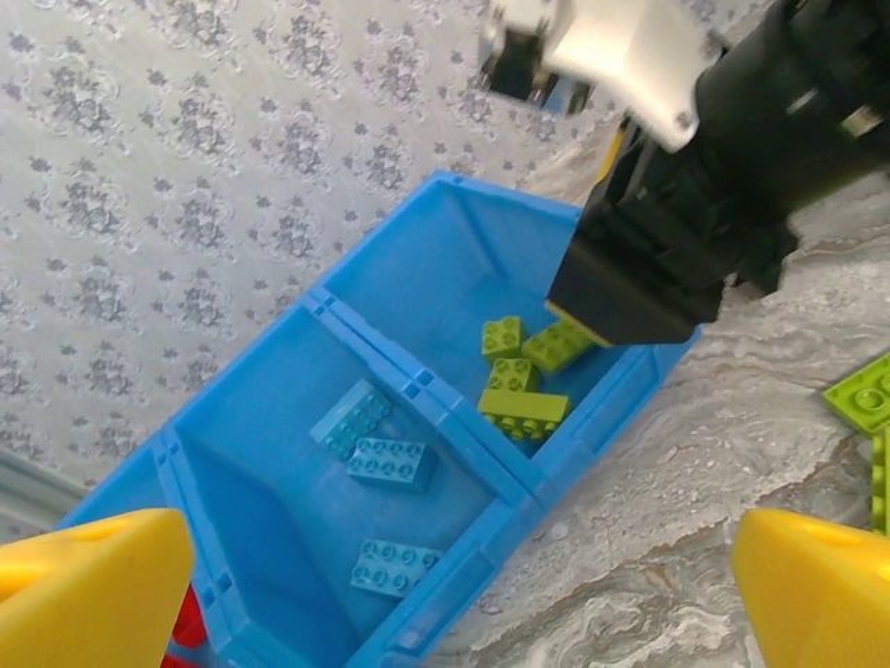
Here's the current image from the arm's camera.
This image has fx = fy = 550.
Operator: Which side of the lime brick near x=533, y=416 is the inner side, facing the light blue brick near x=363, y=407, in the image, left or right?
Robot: left
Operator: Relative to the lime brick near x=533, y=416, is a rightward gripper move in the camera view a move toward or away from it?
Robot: toward
